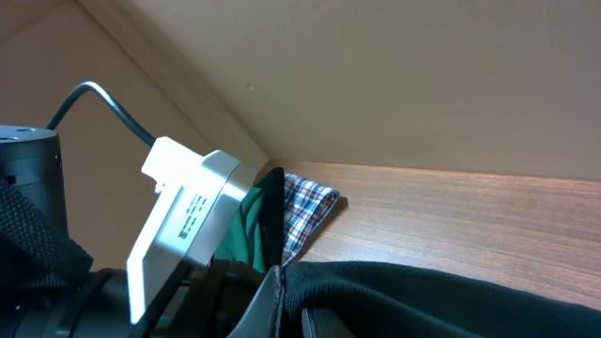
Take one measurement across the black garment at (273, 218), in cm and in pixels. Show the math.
True span ≈ 5.4 cm
Edge pixels: (258, 218), (283, 218)
Span in the image = 283 - 258 = 25 px
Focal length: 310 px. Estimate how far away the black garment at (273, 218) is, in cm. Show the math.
Depth = focal length · true span / span in the image = 310 · 5.4 / 25 = 67.0 cm
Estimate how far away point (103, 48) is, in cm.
69.6
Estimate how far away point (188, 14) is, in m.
0.631
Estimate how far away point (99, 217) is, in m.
0.709
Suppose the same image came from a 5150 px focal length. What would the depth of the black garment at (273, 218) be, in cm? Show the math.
Depth = focal length · true span / span in the image = 5150 · 5.4 / 25 = 1112.4 cm
